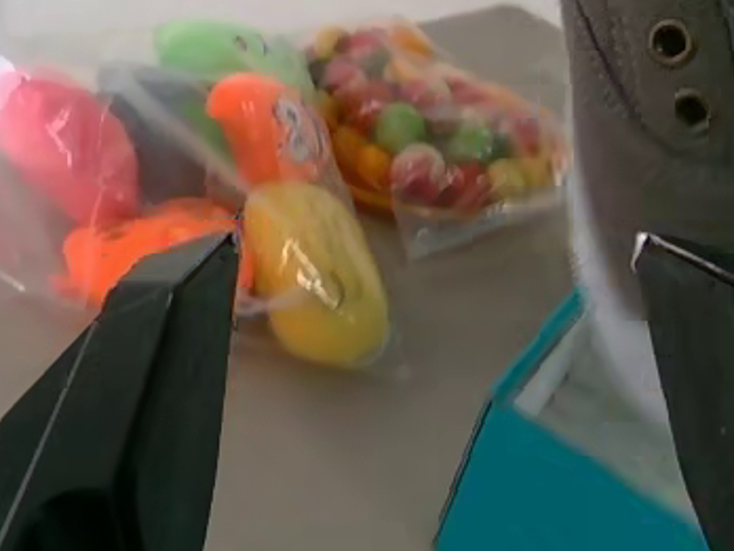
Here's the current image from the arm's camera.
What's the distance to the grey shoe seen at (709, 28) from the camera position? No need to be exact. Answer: 13 cm
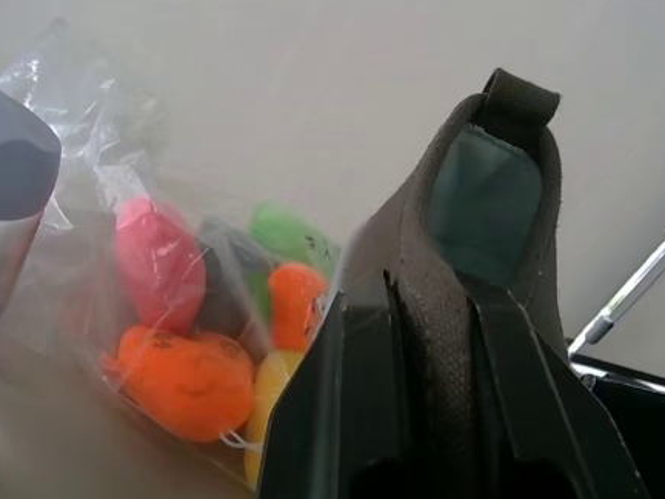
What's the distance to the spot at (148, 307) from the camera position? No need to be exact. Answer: 36 cm
